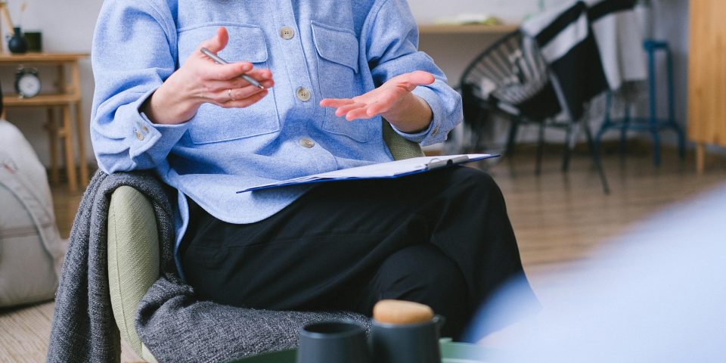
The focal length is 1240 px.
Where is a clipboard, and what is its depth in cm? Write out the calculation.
Pixel: (380, 169)
Endpoints: (237, 192), (497, 156)
Apparent span = sqrt((497 - 237)^2 + (192 - 156)^2) = 262 px
True span ≈ 39.0 cm
Distance = focal length * true span / apparent span = 1240 * 39.0 / 262 = 184.6 cm
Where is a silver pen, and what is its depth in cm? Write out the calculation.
Pixel: (226, 62)
Endpoints: (201, 48), (264, 88)
Apparent span = sqrt((264 - 201)^2 + (88 - 48)^2) = 75 px
True span ≈ 10.5 cm
Distance = focal length * true span / apparent span = 1240 * 10.5 / 75 = 173.6 cm
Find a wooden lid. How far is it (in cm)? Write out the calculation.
Pixel: (401, 312)
Endpoints: (373, 311), (432, 313)
Apparent span = sqrt((432 - 373)^2 + (313 - 311)^2) = 59 px
True span ≈ 6.2 cm
Distance = focal length * true span / apparent span = 1240 * 6.2 / 59 = 130.3 cm
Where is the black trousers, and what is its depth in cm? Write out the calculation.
Pixel: (361, 249)
Endpoints: (183, 264), (513, 237)
Apparent span = sqrt((513 - 183)^2 + (264 - 237)^2) = 331 px
True span ≈ 50.1 cm
Distance = focal length * true span / apparent span = 1240 * 50.1 / 331 = 187.7 cm
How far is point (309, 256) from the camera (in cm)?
187.8
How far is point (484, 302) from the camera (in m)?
1.81
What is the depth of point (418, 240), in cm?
186.9
